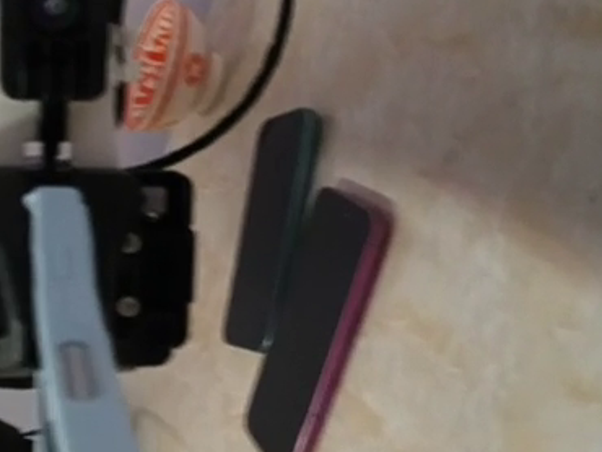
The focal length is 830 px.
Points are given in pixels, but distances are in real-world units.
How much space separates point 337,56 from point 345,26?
0.018m

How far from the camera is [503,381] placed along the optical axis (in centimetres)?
30.2

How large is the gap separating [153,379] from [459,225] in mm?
363

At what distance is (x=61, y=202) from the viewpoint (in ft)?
0.646

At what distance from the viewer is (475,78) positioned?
1.189 feet

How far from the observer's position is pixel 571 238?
29.0cm

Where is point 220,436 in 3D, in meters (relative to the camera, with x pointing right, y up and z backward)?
(-0.049, -0.131, -0.504)

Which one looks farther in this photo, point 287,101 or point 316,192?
point 287,101

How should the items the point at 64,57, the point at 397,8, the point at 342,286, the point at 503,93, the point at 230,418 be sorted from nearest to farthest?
1. the point at 64,57
2. the point at 503,93
3. the point at 342,286
4. the point at 397,8
5. the point at 230,418

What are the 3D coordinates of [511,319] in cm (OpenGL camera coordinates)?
(7.9, -3.5, -30.7)

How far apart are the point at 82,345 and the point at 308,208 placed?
0.339 meters

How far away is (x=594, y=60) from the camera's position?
29.9cm

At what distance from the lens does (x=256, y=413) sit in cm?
45.1

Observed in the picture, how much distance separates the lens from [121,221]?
24.6cm

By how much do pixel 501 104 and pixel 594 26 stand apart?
0.054 m

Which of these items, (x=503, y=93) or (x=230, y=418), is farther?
(x=230, y=418)

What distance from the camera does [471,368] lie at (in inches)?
12.59

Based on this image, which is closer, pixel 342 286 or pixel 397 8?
pixel 342 286

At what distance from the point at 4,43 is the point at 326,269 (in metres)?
0.219

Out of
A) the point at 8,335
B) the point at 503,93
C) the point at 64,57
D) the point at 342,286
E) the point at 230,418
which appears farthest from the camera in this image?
the point at 230,418

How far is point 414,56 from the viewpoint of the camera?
41.3cm

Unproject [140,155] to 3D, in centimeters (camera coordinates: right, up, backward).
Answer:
(-15.5, 6.9, -78.9)
